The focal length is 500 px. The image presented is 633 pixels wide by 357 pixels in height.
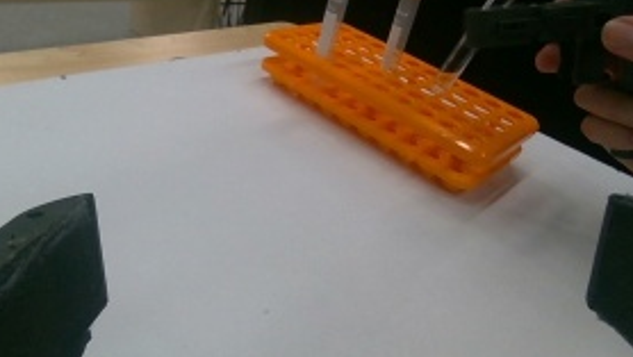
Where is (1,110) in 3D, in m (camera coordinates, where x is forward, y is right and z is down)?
(0.348, -0.228, -0.050)

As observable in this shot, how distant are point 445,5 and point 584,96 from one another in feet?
2.98

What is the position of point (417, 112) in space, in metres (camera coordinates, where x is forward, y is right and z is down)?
(0.409, 0.082, -0.053)

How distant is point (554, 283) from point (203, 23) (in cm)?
182.4

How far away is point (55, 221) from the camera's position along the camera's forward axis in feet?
0.25

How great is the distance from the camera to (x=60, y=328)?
73 millimetres

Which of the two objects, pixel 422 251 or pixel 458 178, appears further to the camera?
pixel 458 178

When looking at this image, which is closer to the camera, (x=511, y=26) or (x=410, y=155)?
(x=511, y=26)

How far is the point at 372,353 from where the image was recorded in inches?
10.02

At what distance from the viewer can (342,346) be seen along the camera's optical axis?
253mm

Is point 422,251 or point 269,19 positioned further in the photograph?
point 269,19

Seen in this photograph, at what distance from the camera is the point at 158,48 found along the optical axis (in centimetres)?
55.7

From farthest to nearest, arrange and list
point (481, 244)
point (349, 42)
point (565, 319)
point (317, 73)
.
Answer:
1. point (349, 42)
2. point (317, 73)
3. point (481, 244)
4. point (565, 319)

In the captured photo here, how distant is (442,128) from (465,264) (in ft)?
0.37

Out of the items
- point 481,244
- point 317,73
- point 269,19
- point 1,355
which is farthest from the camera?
point 269,19

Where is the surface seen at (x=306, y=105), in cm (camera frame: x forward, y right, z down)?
(47.5, -1.0, -6.9)

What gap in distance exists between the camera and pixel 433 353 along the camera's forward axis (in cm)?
26.5

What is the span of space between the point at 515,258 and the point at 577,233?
8.5 cm

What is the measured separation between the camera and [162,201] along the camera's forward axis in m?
0.31

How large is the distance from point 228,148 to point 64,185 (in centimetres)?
12.3

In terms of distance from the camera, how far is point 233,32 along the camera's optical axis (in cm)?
65.5

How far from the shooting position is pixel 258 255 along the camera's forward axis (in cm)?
29.3

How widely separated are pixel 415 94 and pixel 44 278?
40.1 centimetres
